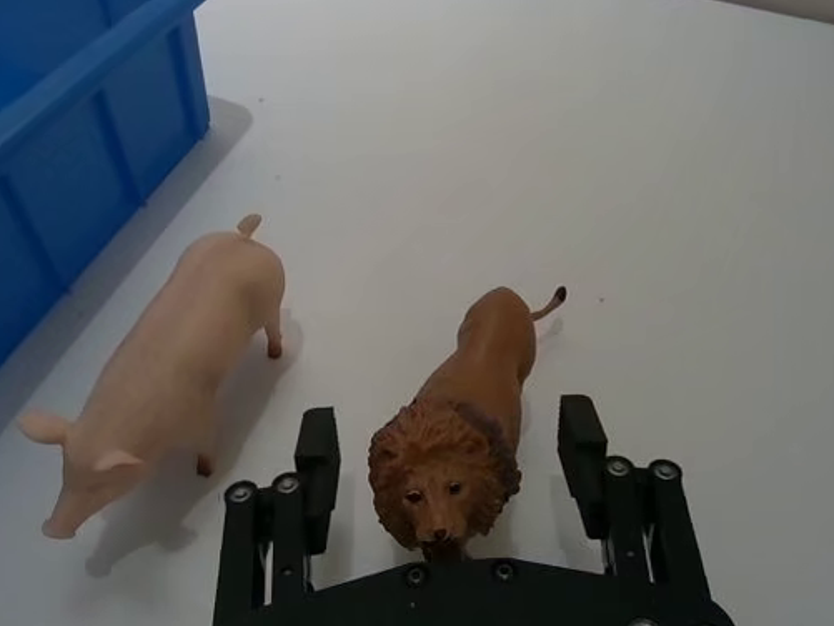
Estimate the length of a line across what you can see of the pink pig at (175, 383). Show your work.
Real span ≈ 8.3 cm
Edge pixels: (54, 508), (283, 274)
Apparent span = √((283 - 54)² + (508 - 274)²) = 327 px
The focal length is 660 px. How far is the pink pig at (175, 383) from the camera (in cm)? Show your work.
Distance from the camera = focal length × real span / apparent span = 660 × 8.3 / 327 = 16.8 cm
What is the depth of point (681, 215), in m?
0.286
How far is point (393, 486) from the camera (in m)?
0.145
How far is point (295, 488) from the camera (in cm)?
14.6
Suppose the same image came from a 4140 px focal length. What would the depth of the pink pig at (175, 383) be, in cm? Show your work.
Distance from the camera = focal length × real span / apparent span = 4140 × 8.3 / 327 = 105.1 cm
